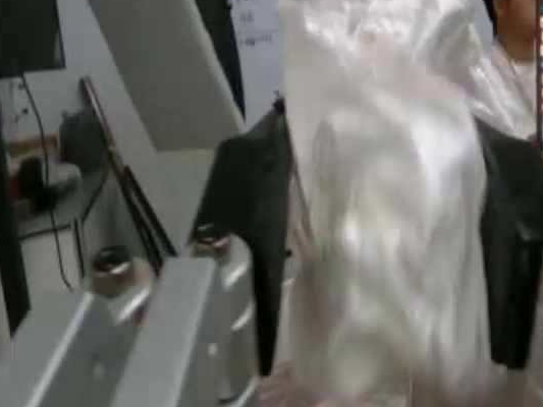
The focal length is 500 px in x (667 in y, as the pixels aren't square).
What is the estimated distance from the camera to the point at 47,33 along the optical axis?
1.210 metres

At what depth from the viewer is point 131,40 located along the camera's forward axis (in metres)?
1.618

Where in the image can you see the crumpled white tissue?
(394, 180)

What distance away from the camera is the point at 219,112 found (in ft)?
5.225

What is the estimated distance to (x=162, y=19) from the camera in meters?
1.494

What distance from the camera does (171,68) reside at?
1594 millimetres

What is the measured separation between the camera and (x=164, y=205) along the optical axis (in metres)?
2.767

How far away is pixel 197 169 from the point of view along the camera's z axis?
275.0 cm
